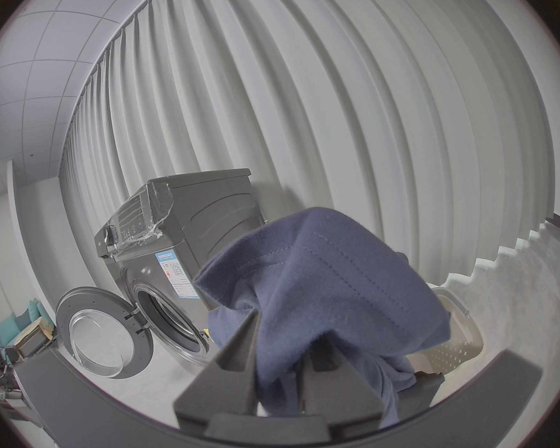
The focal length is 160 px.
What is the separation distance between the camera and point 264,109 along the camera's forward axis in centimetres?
63.6

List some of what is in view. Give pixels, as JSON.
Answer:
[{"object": "blue garment", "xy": [332, 284]}]

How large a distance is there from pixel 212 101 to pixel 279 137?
428mm

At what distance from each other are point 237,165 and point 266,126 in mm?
229

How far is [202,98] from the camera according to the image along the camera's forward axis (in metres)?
0.668

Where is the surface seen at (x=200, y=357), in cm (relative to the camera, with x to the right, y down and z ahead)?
(-26.5, 45.7, 42.9)

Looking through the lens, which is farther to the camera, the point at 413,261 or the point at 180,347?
the point at 413,261

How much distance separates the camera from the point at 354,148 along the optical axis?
0.573 metres

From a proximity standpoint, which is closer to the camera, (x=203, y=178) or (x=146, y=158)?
(x=203, y=178)

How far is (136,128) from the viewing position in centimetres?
79.6

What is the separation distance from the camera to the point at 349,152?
593 mm

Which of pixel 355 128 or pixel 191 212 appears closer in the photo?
pixel 191 212

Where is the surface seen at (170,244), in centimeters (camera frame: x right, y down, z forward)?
(-19.3, 3.7, 25.4)

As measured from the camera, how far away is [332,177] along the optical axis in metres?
0.703

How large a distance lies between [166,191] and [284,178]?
557mm

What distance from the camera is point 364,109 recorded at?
1.801 ft

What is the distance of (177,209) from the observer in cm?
27.5

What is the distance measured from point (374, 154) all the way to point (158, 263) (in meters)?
0.822
